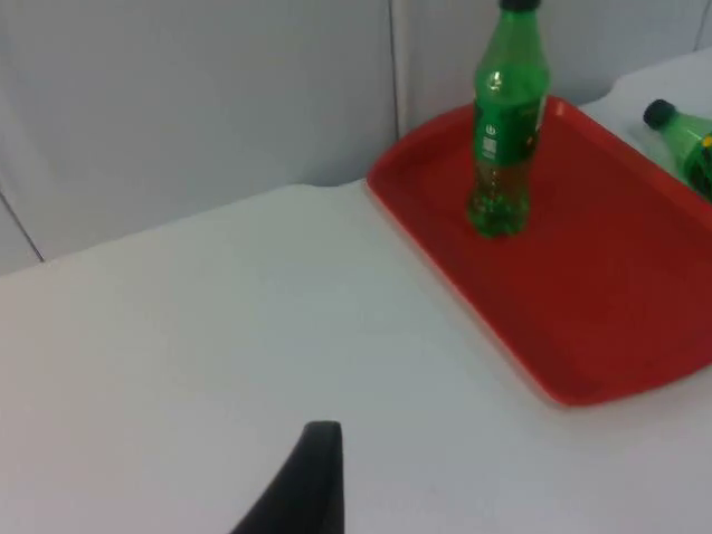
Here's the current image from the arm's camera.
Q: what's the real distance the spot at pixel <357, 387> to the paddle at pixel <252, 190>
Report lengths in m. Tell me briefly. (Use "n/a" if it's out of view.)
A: n/a
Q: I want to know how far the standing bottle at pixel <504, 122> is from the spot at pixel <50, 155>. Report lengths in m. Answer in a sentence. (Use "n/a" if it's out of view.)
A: Measured in 3D, the distance from the standing bottle at pixel <504, 122> to the spot at pixel <50, 155> is 0.402 meters.
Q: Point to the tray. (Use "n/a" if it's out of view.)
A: <604, 289>
